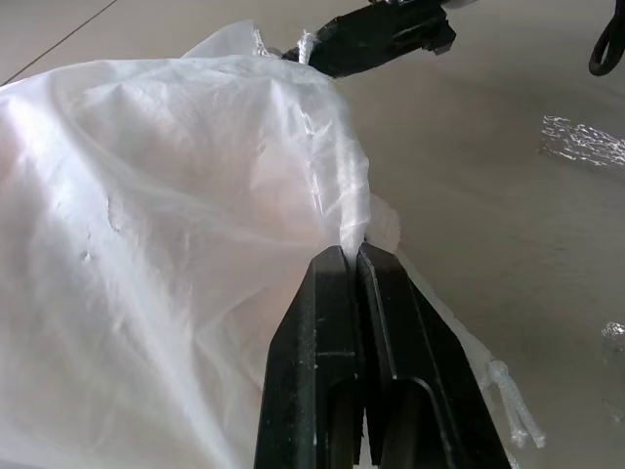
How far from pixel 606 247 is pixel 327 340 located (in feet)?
0.658

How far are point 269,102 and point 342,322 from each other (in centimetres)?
8.6

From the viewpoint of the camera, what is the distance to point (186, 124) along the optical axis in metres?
0.127

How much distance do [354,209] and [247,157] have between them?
0.046 metres

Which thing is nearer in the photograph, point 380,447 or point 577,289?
point 380,447

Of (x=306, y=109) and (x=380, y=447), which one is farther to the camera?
(x=306, y=109)

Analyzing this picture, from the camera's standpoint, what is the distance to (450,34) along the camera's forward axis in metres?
0.189

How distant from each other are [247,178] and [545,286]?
0.485ft

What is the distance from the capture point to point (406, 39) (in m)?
0.182

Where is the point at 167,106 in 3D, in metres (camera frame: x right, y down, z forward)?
(-0.049, -0.044, 0.130)

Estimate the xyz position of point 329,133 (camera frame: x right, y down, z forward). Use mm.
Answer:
(5, -29, 108)

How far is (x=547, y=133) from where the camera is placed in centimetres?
23.3

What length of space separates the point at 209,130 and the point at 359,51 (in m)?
0.091

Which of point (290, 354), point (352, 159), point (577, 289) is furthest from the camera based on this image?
point (577, 289)

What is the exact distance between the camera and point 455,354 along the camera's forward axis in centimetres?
6.2

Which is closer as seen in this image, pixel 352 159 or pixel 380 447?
pixel 380 447

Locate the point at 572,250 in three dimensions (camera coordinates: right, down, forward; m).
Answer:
(0.131, 0.007, 0.192)

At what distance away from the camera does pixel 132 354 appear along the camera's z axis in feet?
0.316

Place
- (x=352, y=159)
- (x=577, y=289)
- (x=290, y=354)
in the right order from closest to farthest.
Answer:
(x=290, y=354)
(x=352, y=159)
(x=577, y=289)

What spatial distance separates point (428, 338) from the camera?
0.063 metres

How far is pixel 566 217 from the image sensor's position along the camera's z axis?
0.203 metres

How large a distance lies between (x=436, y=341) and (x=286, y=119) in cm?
8.3

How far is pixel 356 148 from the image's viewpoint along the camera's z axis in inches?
4.15
